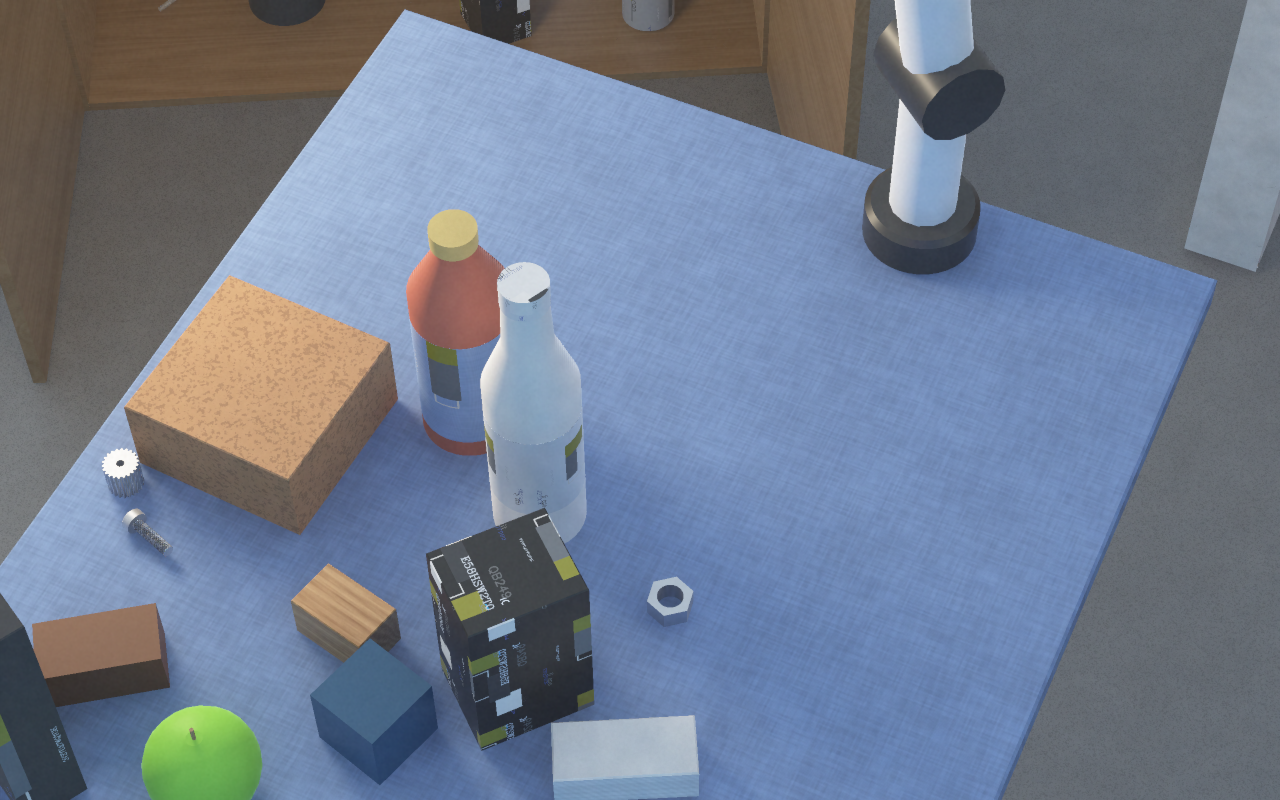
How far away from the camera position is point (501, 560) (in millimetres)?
1443

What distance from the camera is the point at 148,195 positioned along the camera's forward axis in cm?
289.1

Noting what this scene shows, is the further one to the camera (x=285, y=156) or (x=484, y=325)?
(x=285, y=156)

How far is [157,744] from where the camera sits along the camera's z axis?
145.7cm

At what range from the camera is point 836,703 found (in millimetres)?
1536

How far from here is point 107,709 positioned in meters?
1.54

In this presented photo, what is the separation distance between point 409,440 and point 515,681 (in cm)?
24.1

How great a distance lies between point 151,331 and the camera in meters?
2.77

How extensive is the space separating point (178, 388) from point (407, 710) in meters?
0.28

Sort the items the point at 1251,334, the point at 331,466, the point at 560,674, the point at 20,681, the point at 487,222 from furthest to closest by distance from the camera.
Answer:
the point at 1251,334 → the point at 487,222 → the point at 331,466 → the point at 560,674 → the point at 20,681

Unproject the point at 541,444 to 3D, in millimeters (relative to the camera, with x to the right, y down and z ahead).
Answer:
(-59, 27, 1512)

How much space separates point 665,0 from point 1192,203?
2.151 feet

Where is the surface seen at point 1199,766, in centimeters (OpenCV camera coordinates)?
(54.0, 35.4, 244.5)

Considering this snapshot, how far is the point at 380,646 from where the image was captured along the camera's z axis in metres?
1.50

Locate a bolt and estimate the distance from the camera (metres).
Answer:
[140, 526], 1.604 metres

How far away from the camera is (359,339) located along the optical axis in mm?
1626

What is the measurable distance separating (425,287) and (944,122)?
350mm

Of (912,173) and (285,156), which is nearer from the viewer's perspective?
(912,173)
